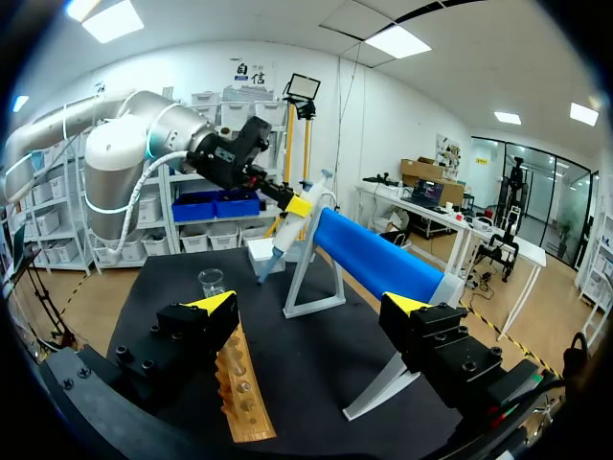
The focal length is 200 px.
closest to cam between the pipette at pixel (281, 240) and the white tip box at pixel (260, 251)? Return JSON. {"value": "pipette"}
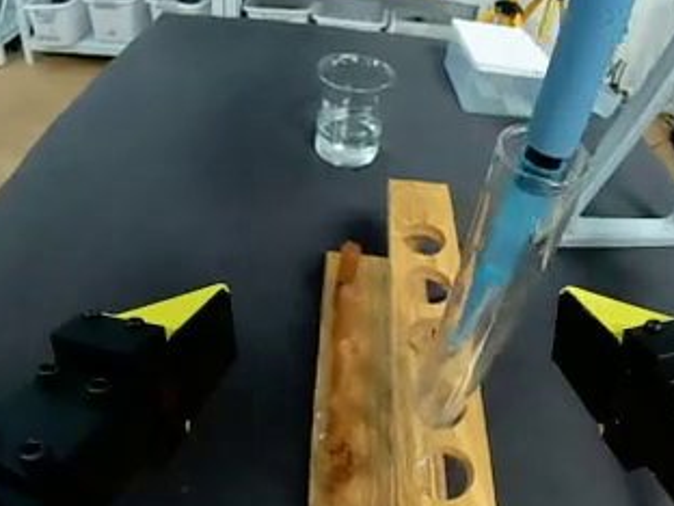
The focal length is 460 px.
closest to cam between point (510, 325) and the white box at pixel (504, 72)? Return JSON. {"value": "point (510, 325)"}
